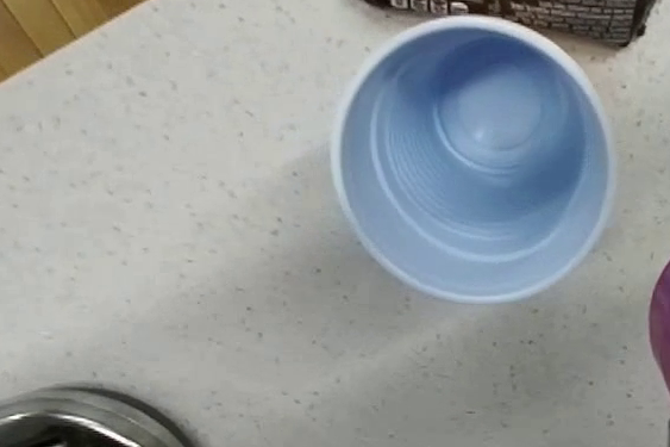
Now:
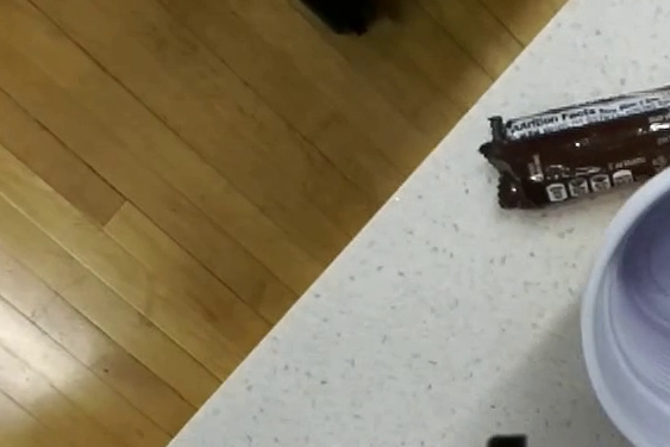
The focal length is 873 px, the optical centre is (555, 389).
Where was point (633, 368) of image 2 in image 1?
[394, 178]
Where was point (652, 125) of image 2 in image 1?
out of view
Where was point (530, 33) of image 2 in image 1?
out of view
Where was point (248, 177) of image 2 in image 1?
out of view
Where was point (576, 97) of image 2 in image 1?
out of view
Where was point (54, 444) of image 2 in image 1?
out of view
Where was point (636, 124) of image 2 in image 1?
out of view
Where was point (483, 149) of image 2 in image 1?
out of view
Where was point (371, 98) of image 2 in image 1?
out of view
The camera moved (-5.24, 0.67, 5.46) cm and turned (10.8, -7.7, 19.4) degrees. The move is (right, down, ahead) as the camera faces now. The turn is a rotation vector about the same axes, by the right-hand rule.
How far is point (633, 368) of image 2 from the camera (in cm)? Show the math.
Match in image 1: (394, 178)
Lens distortion: small
Corrected for the turn = (394, 178) rotated by (-10.8, 7.7, -19.4) degrees = (482, 389)
Disparity in x = 482 - 633 = -151 px
Pixels from centre = 482 - 555 = -73 px
Depth = (focal length * move right - pixels from centre * move ahead) / disparity = (873 * (-5.24) - (-73) * 5.46) / (-151) = (-4574.52 - (-398.58)) / (-151) = -4175.94 / (-151) = 27.7 cm
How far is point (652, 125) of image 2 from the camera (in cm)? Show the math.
Match in image 1: out of view, so can't triangulate
Estimated depth ~ 31.8 cm
